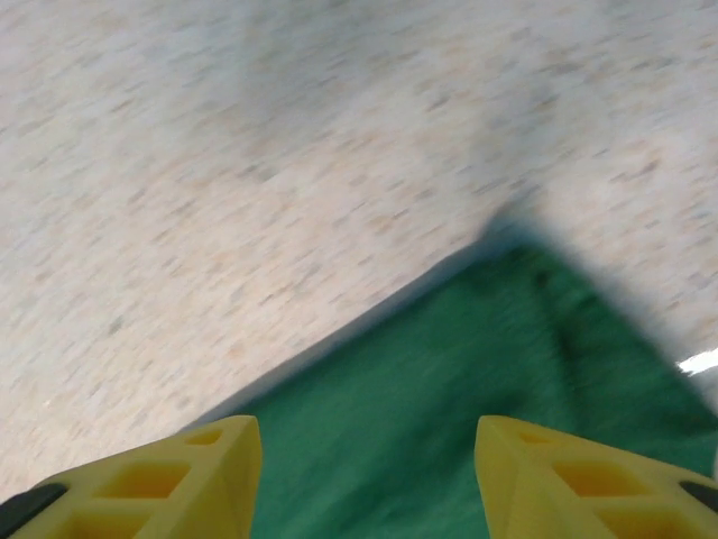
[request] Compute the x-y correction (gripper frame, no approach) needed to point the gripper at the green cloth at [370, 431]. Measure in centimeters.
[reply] Right: 0.2 cm / down: 5.6 cm.
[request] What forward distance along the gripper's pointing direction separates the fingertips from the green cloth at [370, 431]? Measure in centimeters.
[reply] Roughly 5.6 cm.
